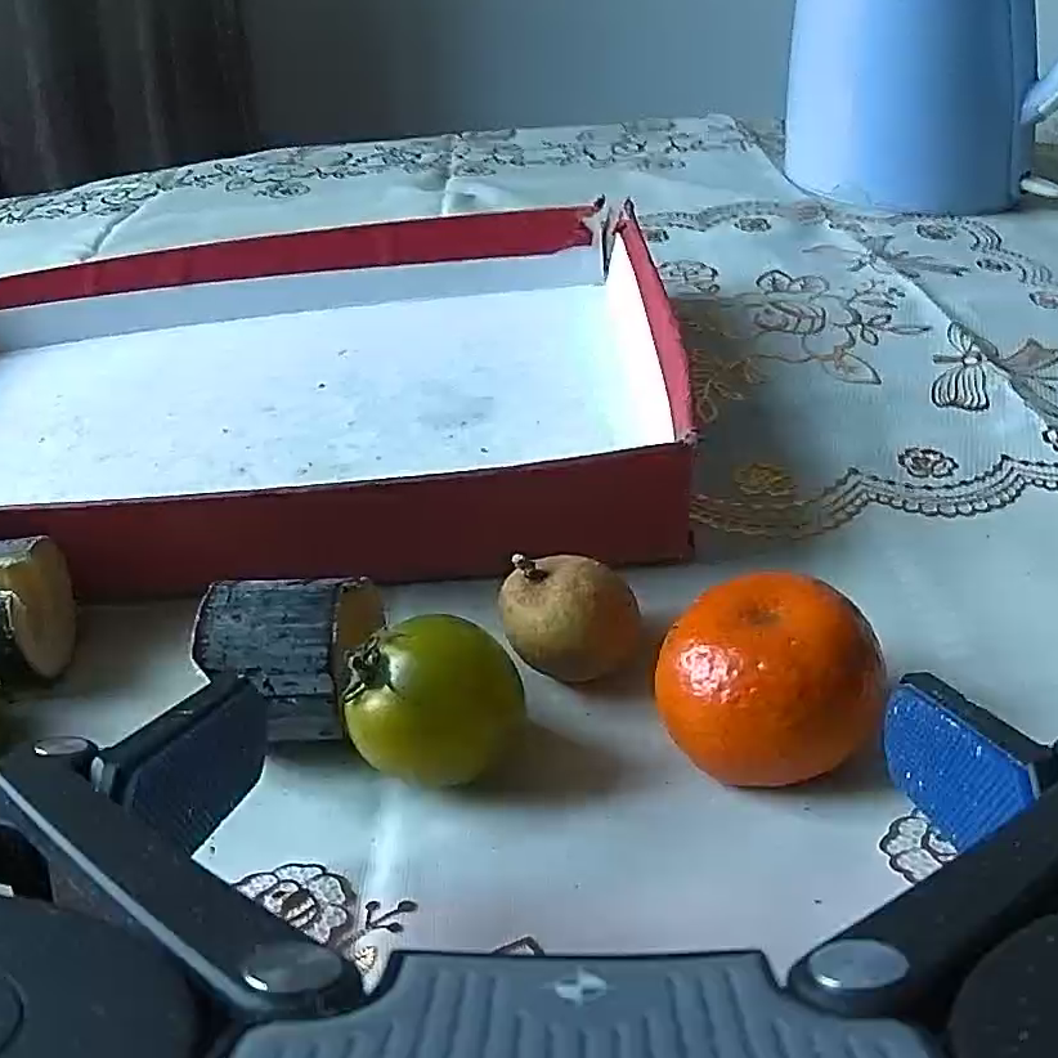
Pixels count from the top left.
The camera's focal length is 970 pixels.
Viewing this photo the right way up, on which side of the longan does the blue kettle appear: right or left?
right
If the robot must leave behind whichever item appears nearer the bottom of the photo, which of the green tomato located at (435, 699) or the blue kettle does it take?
the blue kettle
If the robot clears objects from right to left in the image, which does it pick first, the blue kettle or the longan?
the blue kettle
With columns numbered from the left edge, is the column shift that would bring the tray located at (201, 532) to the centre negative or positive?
positive
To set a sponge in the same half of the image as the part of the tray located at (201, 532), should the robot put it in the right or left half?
left
